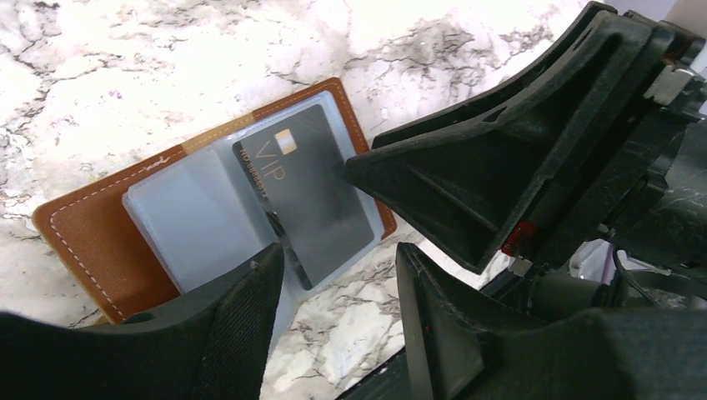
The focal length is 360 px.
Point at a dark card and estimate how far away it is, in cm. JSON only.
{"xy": [290, 158], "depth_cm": 18.1}
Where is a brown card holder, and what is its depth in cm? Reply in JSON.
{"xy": [87, 228], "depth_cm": 11.6}
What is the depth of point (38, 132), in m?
0.132
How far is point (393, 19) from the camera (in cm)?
23.6
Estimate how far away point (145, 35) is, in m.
0.151
